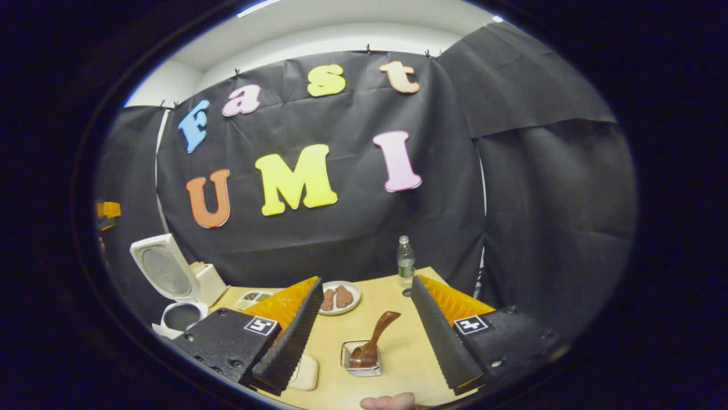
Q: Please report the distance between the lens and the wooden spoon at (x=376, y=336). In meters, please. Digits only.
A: 0.273
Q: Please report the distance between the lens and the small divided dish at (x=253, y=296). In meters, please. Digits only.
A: 0.583
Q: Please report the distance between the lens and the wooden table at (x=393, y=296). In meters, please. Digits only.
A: 0.560
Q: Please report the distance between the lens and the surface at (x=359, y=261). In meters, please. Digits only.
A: 0.798
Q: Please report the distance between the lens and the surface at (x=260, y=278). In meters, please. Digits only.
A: 0.742
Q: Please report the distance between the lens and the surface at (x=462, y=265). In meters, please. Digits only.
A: 0.875
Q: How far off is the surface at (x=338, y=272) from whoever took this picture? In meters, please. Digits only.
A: 0.789
